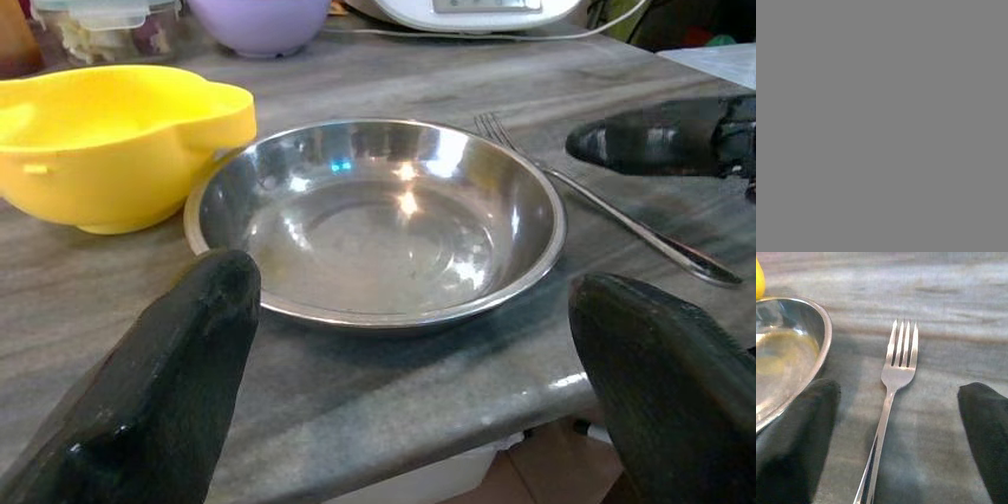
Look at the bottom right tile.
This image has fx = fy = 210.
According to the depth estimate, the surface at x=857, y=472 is 0.110 meters from the camera.
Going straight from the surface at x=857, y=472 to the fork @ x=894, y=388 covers 0.055 meters.
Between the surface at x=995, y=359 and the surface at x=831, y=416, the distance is 0.115 meters.
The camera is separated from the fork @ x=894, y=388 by 0.140 meters.
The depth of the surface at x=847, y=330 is 0.188 meters.
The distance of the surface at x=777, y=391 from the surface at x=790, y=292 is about 0.164 meters.
